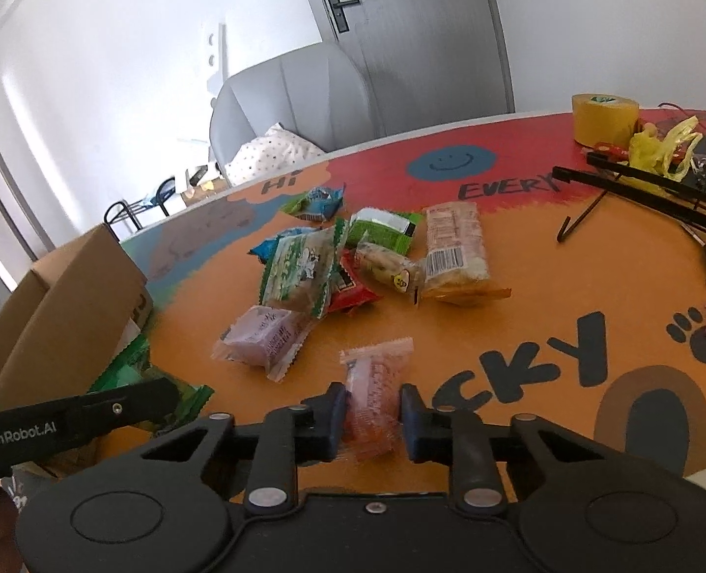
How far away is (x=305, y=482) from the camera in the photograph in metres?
0.161

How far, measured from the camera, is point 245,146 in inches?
35.54

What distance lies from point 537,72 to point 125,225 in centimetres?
264.0

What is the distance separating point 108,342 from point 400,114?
186.6 centimetres

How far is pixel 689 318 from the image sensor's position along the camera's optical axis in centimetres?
14.7

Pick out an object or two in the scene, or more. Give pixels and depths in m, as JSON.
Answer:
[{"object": "orange packet", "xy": [372, 397], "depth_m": 0.130}]

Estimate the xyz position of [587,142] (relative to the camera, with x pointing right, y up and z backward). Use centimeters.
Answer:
(24.9, 16.1, -31.7)

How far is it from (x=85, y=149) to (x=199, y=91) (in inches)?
39.35

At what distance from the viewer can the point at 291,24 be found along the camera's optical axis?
1475 mm

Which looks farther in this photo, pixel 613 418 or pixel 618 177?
pixel 618 177

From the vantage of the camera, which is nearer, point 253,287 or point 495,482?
point 495,482

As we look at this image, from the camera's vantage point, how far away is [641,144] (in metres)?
0.234

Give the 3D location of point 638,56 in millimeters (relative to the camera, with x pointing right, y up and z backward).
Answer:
(680, 584, -555)

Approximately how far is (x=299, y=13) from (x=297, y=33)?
0.110 meters

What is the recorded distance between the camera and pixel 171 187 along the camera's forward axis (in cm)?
181.9

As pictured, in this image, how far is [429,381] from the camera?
18.3 cm

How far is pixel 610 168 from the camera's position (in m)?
0.260

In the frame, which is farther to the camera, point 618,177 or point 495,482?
point 618,177
